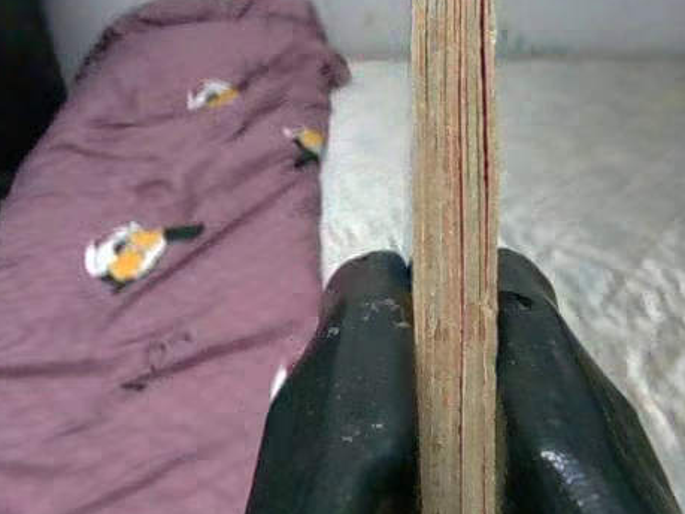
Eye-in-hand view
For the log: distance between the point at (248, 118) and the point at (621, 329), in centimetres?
Estimated: 64.7 centimetres.
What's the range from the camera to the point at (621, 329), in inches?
I'd estimate 24.7 inches.
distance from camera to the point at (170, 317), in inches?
25.0 inches, roughly.
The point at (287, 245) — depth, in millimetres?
About 729 millimetres from the camera.
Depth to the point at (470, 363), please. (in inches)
That's 2.5 inches.
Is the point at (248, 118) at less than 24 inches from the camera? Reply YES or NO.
NO.
